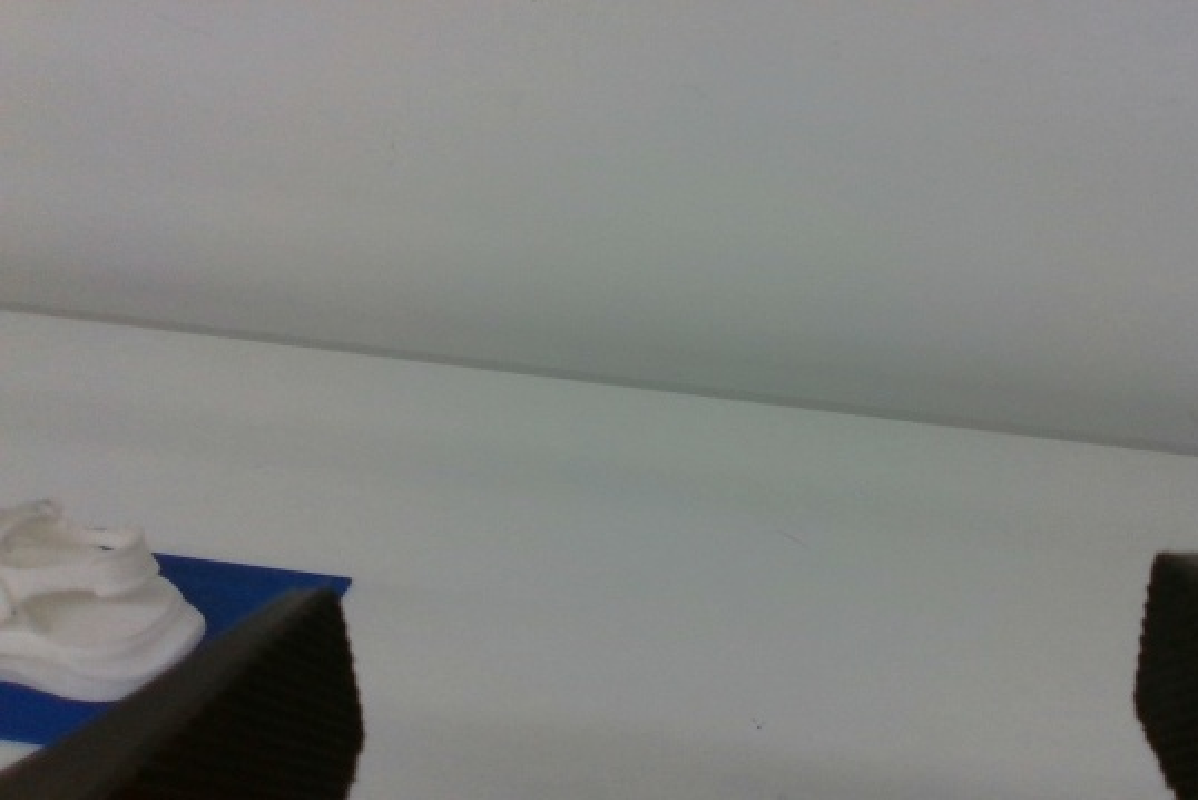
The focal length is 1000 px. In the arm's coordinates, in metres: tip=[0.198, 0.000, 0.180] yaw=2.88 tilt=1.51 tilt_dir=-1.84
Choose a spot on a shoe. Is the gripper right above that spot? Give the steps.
Shoe: pixel (65, 600)
Where the gripper would land: below the image
Offset right in the image ~ -0.212 m
Offset up in the image ~ 0.195 m
Image right, in the arm's axes = (cos(yaw), sin(yaw)) = (cos(2.88), sin(2.88)) = (-0.966, 0.259)
Image up, in the arm's axes = (-sin(yaw), cos(yaw)) = (-0.259, -0.966)
Move = offset right * image right + offset up * image up = -0.212 * (-0.966, 0.259) + 0.195 * (-0.259, -0.966) = (0.154, -0.243) m
Target = tip + move = (0.198, 0.000) + (0.154, -0.243) = (0.352, -0.243) m
Distance to move = sqrt(0.154**2 + (-0.243)**2) = 0.288 m
Lined up (within 0.02 m)? 0.288 >= 0.02, so no
